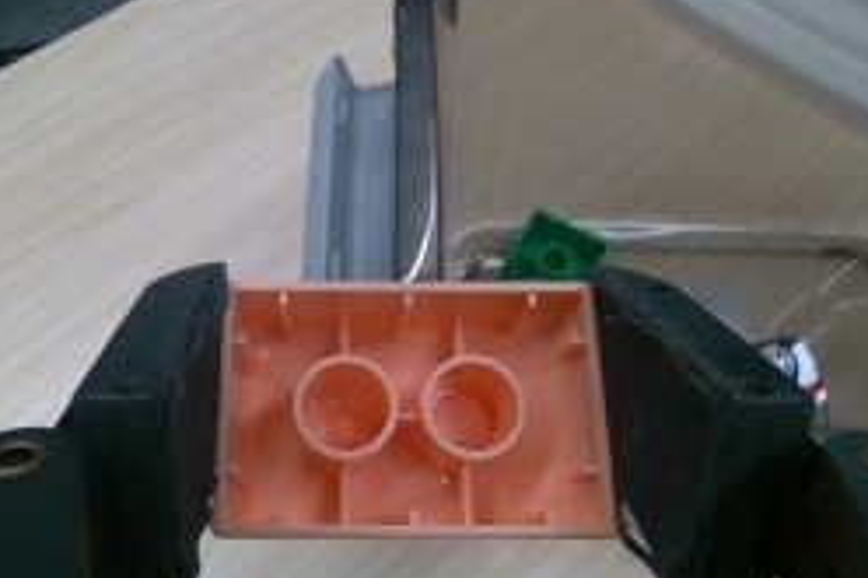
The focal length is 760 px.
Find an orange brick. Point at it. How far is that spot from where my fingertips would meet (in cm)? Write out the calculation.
Where the fingertips would meet: pixel (403, 338), depth ≈ 11.4 cm
Orange brick: pixel (414, 408), depth ≈ 9.6 cm
Forward = object depth - fingertip depth = 9.6 - 11.4 = -1.8 cm
Right of the fingertips ≈ 0.0 cm
Down from the fingertips ≈ 0.8 cm
Distance = √(forward² + right² + down²) = √((-1.8)² + 0.0² + 0.8²) = 2.0 cm
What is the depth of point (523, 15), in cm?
23.9
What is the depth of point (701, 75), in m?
0.365
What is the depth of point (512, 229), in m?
0.319
